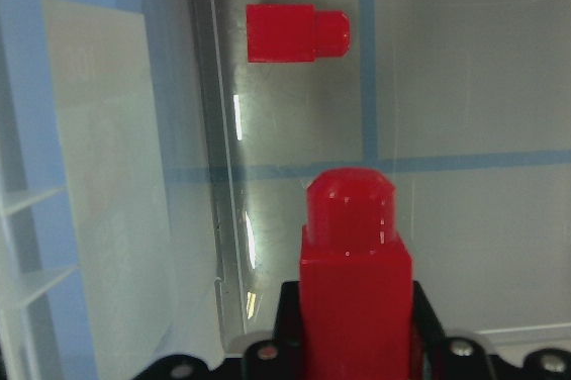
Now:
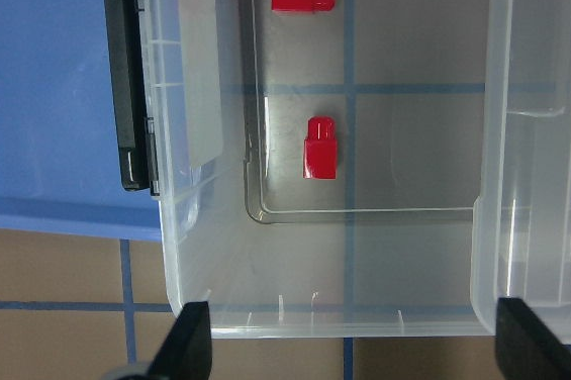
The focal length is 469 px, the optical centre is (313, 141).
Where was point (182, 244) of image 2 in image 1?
out of view
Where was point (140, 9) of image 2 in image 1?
out of view
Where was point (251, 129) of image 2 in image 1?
[224, 234]
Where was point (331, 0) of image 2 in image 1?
[344, 40]
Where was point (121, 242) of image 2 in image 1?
out of view
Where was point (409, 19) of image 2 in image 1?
[460, 61]
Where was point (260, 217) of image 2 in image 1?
hidden
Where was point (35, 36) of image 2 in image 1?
out of view
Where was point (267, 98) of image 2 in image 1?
[246, 187]
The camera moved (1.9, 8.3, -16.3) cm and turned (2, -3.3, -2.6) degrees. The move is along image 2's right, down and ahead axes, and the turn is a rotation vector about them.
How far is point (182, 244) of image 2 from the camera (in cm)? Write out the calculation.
In image 1: out of view, so can't triangulate
Depth by eye ~ 33.1 cm
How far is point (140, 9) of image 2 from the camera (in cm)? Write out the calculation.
In image 1: out of view, so can't triangulate
Depth by eye ~ 30.4 cm
